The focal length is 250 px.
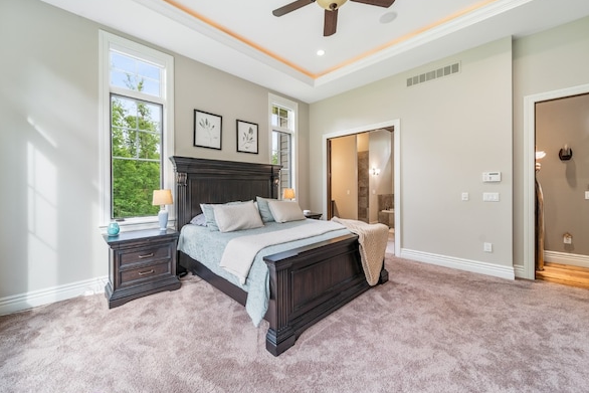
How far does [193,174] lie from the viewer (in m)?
3.48

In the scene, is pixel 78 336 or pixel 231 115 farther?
pixel 231 115

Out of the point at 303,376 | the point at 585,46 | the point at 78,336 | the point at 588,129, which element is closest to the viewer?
the point at 303,376

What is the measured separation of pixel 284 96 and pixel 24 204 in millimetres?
4236

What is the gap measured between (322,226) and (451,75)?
9.72ft

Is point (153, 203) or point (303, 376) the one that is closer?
point (303, 376)

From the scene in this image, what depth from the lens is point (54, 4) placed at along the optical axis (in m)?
2.54

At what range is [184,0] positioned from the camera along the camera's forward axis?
275 cm

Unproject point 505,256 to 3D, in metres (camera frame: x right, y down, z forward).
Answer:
(2.75, 0.79, 3.33)

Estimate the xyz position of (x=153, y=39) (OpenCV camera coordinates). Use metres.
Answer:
(-1.84, -2.04, 3.16)

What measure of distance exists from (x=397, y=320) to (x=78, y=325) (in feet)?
9.26

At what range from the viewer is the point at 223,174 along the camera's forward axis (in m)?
3.84

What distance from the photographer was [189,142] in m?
3.61

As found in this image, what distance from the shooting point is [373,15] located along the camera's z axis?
3050mm

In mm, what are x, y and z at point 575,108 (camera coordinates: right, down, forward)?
(4195, -1323, 3882)

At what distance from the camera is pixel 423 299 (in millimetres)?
2670

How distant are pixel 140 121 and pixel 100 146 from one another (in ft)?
2.10

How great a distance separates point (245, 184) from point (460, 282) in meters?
3.31

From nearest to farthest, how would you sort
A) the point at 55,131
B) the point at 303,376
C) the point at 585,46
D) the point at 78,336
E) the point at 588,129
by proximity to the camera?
the point at 303,376 → the point at 78,336 → the point at 55,131 → the point at 585,46 → the point at 588,129

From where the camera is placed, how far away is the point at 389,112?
4333mm

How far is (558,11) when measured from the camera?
9.38ft

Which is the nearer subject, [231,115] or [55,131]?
[55,131]

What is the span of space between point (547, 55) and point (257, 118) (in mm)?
4028
